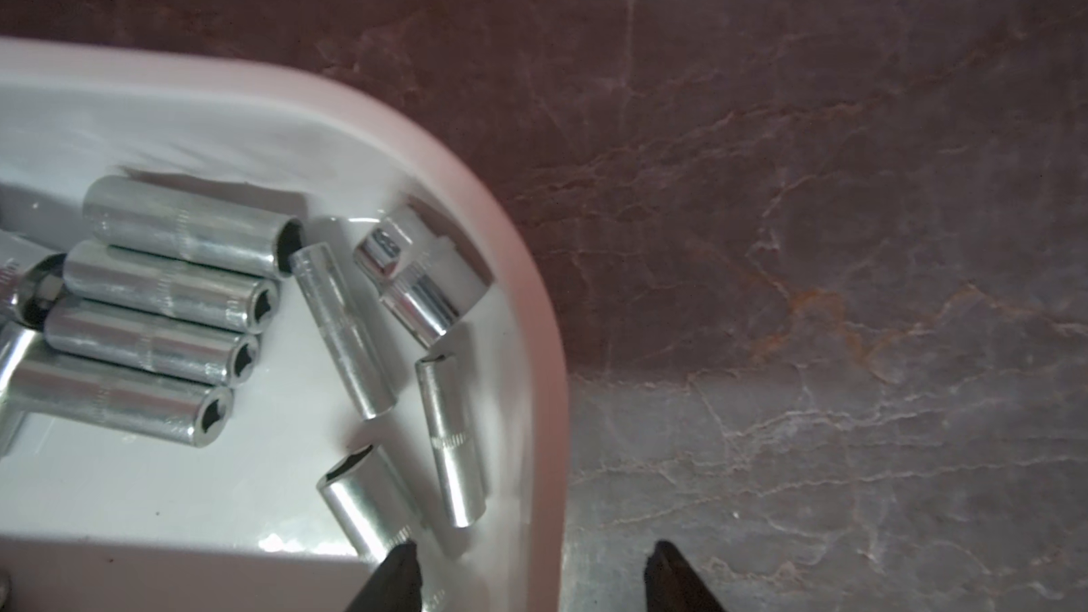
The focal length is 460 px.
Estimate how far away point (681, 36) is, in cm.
12.8
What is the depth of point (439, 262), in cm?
11.7
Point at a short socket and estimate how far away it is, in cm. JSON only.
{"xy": [151, 343], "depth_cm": 12.3}
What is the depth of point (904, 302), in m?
0.138
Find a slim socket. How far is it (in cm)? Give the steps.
Location: (164, 222)
Edge pixels: (184, 259), (199, 196)
Apparent size = sqrt((199 - 184)**2 + (259 - 196)**2) = 65 px
True size ~ 1.6 cm
Distance from the camera = focal length * true size / apparent size = 460 * 1.6 / 65 = 11.3 cm
